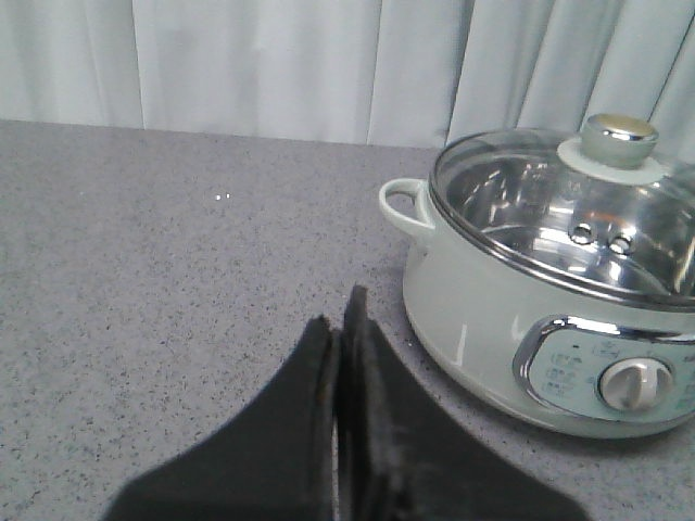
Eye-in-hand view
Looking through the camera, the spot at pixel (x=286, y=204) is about 0.61 meters away.
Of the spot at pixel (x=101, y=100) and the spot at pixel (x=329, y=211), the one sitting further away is the spot at pixel (x=101, y=100).
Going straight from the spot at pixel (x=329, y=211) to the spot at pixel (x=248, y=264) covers 0.13 meters.
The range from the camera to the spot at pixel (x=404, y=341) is 0.44 meters.
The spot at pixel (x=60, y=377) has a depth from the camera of 0.39 meters.
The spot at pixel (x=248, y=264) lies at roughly 0.52 meters from the camera.
